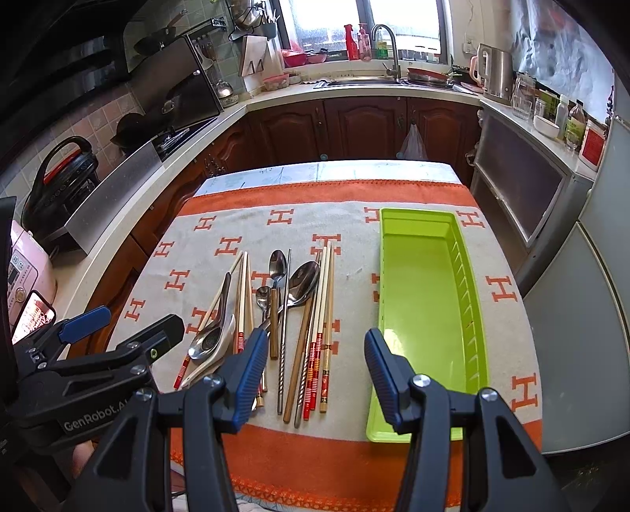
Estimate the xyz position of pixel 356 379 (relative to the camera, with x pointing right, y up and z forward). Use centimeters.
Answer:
(4.5, -11.8, 24.2)

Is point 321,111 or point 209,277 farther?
point 321,111

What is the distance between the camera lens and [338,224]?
398mm

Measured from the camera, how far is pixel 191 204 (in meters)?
0.538

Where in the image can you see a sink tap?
(396, 57)

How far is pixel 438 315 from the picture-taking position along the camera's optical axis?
0.269 metres

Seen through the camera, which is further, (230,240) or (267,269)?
(230,240)

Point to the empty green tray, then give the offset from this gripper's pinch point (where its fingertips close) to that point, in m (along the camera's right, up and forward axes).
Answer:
(423, 295), offset (0.139, 0.005, 0.160)

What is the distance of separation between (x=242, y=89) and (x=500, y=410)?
4.593 feet

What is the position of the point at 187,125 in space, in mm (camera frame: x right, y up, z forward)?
(-600, 687, 859)

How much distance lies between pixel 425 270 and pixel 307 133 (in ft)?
3.101

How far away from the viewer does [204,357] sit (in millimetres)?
276

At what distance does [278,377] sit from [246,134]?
3.466 ft

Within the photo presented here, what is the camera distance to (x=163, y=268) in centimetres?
40.6

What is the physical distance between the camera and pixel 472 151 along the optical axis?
0.883 meters

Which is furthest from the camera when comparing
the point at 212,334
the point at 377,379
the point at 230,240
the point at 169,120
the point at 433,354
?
the point at 169,120

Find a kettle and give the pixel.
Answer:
[497,75]

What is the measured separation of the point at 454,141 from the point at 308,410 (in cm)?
121.2

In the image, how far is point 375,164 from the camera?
0.520m

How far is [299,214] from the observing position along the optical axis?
0.433m
